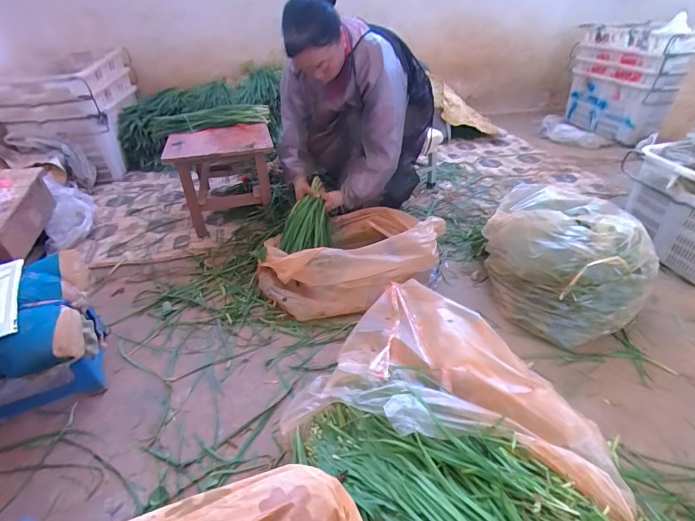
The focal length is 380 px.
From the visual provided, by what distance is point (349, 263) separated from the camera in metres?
1.143

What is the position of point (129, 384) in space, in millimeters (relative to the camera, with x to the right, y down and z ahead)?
(-569, 324, 983)

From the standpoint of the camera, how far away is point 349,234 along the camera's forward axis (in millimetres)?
1356

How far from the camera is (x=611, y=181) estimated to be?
5.442ft

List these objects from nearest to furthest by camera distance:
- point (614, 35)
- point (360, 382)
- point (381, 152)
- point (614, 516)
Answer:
point (614, 516)
point (360, 382)
point (381, 152)
point (614, 35)

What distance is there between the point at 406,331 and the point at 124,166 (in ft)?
5.185

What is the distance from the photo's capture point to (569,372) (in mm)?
968

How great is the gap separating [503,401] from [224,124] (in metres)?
1.293

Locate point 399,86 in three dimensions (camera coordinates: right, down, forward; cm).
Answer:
(16.2, -54.0, 116.6)

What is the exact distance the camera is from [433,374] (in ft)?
2.827

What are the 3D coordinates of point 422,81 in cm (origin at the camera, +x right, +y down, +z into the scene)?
(25.2, -60.7, 127.3)

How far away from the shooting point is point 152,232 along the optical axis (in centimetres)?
142.3

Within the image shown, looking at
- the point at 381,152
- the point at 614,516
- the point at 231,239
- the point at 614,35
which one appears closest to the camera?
the point at 614,516

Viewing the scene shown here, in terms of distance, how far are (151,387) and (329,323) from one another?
1.638ft

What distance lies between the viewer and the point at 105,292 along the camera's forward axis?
1.235 m

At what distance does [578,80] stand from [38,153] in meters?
2.613

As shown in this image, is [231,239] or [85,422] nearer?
[85,422]

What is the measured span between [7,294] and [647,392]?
151.9 cm

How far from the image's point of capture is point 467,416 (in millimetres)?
754

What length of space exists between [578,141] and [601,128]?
0.165 meters

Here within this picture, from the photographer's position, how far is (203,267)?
4.379 feet

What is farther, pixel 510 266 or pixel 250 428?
pixel 510 266

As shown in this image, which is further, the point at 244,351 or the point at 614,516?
the point at 244,351
